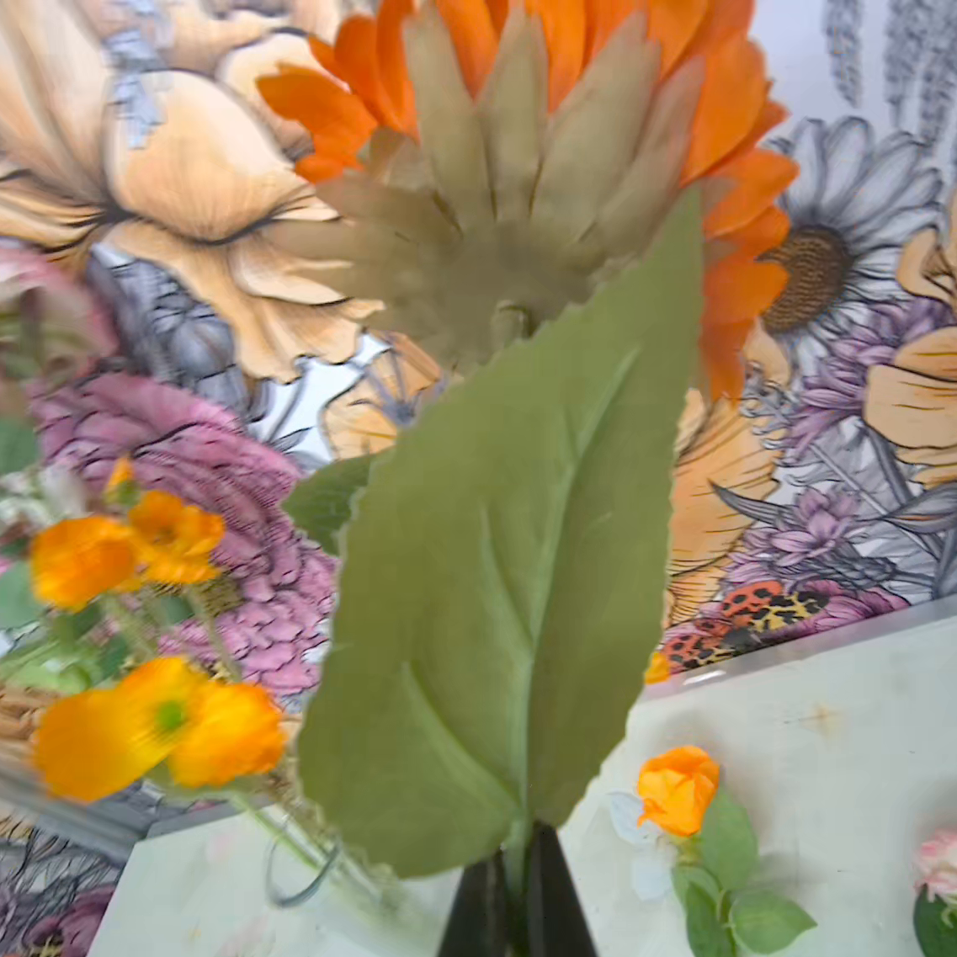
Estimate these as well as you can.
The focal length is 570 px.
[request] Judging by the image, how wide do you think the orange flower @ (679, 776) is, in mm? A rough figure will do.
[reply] 54 millimeters
